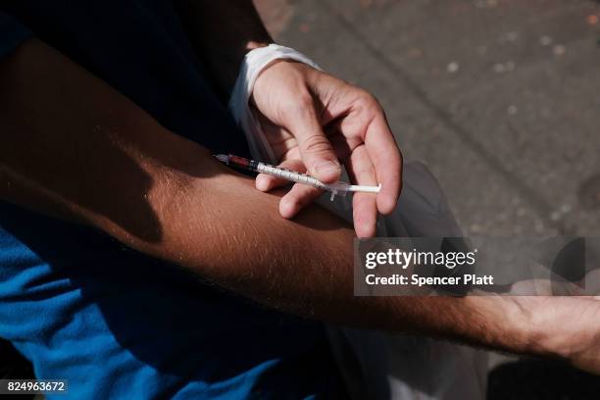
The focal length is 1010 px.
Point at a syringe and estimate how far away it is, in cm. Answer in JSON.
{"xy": [295, 175], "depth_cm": 77.4}
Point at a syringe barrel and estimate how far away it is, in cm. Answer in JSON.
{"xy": [289, 175], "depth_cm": 77.7}
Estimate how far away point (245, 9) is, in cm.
90.3
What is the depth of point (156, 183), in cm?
67.6
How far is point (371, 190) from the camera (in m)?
0.787
